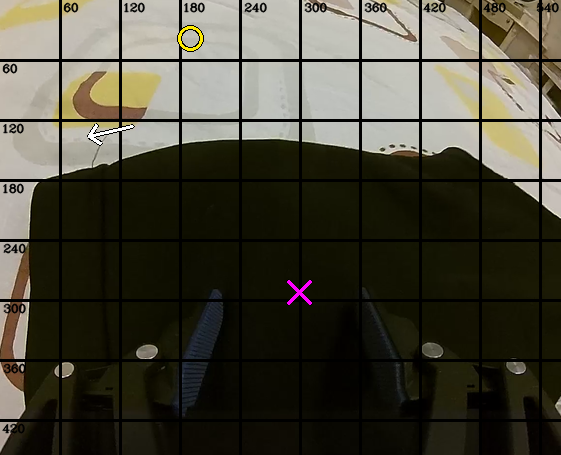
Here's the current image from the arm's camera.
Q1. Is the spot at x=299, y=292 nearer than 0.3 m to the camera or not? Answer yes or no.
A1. yes

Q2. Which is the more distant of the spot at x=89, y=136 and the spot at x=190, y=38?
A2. the spot at x=190, y=38

